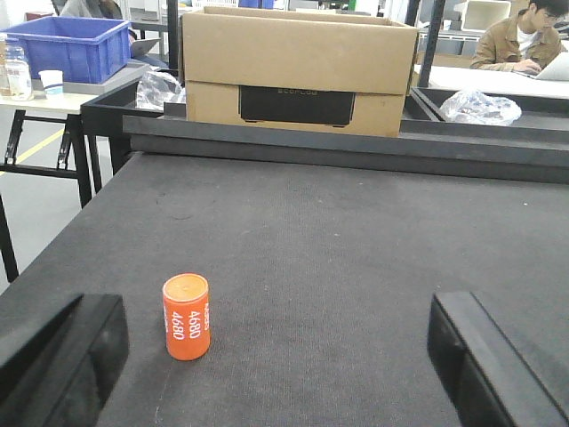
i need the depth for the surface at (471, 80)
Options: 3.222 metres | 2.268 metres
2.268 metres
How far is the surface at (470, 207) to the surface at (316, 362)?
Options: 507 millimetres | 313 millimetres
507 millimetres
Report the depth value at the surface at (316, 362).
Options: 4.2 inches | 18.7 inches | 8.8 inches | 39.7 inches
18.7 inches
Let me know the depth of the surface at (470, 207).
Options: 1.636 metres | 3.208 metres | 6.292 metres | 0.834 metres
0.834 metres
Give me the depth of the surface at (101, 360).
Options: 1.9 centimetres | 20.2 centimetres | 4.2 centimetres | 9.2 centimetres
9.2 centimetres
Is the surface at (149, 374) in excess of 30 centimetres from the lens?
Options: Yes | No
Yes
